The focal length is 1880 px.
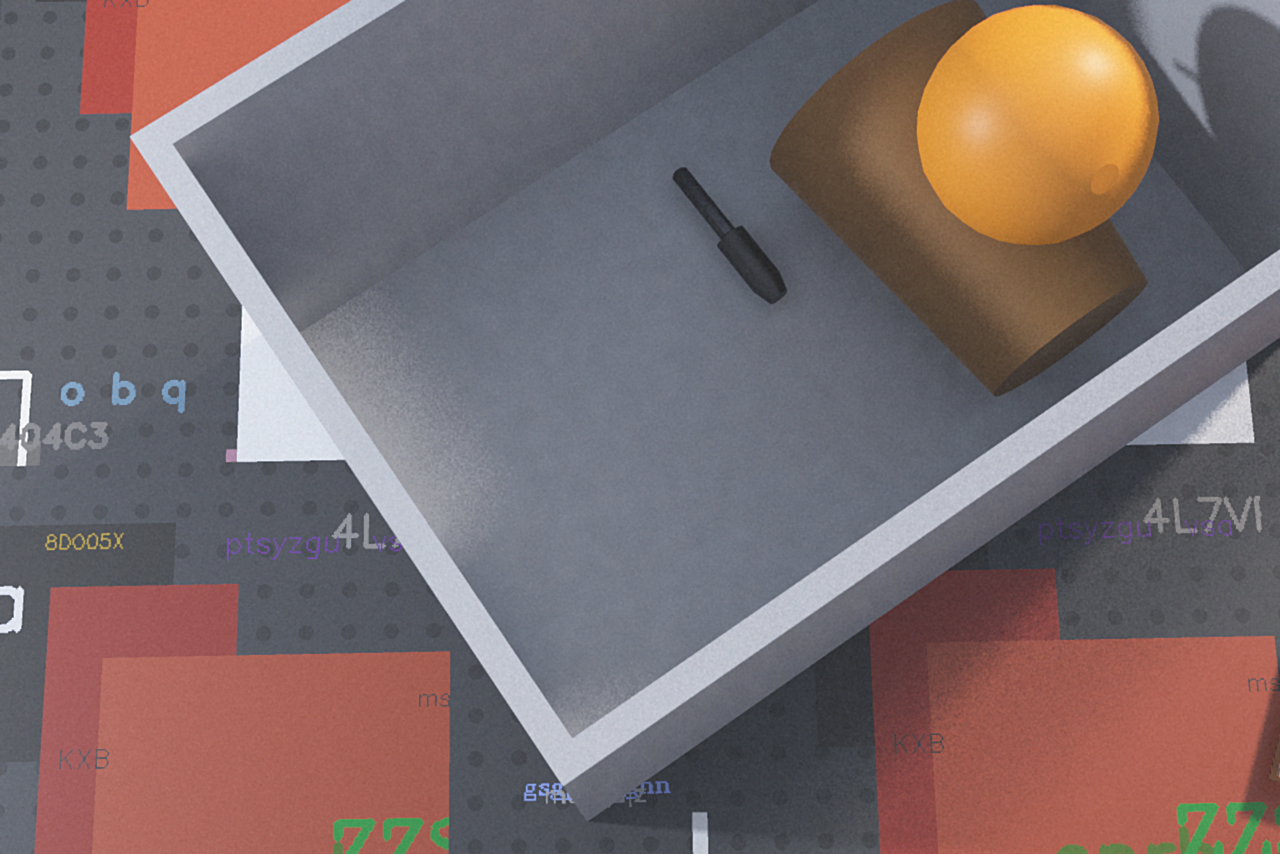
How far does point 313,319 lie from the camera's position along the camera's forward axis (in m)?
0.64

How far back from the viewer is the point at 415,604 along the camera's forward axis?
2.052 ft

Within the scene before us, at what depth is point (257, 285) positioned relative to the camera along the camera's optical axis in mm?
475

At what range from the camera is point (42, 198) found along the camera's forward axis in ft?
2.17

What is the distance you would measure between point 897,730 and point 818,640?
0.282 feet

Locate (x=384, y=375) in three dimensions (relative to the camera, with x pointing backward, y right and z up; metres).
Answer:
(-0.642, -0.087, 0.018)

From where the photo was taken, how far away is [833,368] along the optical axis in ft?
2.11

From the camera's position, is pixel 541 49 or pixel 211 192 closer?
pixel 211 192

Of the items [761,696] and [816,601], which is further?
[761,696]

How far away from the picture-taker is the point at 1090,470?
0.64 metres

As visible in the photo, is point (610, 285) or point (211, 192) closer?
point (211, 192)

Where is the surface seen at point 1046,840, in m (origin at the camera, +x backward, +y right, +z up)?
(-0.605, 0.131, -0.133)

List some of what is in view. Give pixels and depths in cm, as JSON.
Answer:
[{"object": "plug", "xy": [734, 242], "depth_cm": 64.2}]

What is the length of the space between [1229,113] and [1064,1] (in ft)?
0.27

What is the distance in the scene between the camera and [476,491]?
632mm

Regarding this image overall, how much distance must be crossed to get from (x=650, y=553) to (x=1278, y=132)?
9.41 inches

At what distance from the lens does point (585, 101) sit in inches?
24.64

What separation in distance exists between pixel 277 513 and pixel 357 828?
0.355 feet
